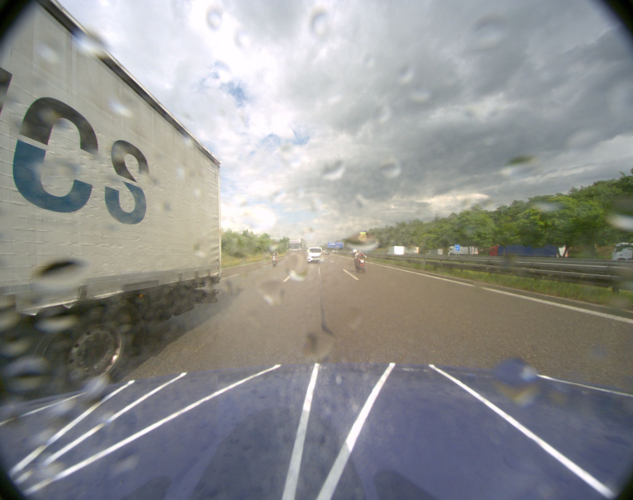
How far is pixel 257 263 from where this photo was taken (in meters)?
31.5

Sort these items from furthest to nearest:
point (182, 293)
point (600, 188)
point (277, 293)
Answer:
point (600, 188), point (277, 293), point (182, 293)

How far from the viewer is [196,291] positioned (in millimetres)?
4894

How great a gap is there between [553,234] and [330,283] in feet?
139

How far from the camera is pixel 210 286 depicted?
5141 mm

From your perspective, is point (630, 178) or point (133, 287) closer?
point (133, 287)

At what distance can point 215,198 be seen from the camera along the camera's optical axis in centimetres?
539

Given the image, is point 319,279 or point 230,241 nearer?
point 319,279

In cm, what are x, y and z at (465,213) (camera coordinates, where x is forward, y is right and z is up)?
(5071, 3371, 901)

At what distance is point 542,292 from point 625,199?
37829 mm

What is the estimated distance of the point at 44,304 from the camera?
1.94 meters

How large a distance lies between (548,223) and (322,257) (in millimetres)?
34652

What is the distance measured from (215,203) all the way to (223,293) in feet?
16.0

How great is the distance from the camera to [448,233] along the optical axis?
58.8 metres

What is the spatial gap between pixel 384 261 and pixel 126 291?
23.2 meters

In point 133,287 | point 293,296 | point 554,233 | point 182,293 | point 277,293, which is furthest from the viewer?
point 554,233

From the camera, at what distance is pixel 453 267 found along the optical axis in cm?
1204

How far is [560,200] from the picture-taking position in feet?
111

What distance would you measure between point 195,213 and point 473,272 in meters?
11.5

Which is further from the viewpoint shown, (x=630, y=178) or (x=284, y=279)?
(x=630, y=178)

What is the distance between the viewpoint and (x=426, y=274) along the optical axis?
13.8 m

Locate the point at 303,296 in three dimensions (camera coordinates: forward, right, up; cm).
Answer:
(798, -52, -160)

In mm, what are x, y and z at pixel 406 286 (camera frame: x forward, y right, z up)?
(9598, 3853, -1454)
